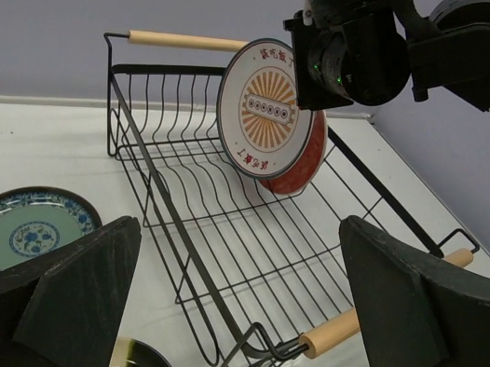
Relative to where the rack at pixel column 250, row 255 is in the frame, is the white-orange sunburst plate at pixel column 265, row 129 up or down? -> up
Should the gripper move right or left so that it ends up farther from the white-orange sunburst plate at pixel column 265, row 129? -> left
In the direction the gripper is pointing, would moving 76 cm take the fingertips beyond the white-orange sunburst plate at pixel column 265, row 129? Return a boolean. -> true
